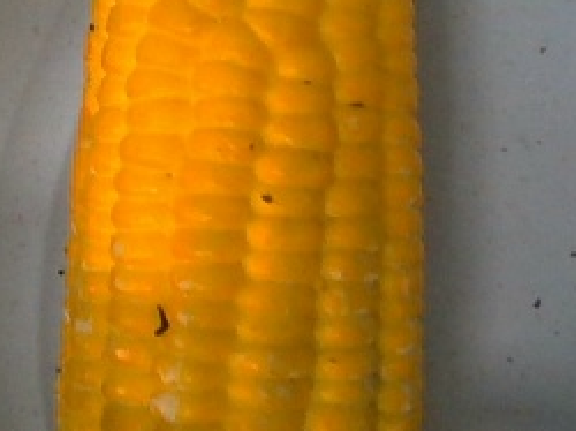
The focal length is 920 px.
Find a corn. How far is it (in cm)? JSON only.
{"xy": [238, 395], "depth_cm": 10.1}
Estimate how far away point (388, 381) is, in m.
0.108
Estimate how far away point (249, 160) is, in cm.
10.1
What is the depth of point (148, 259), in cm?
10.2
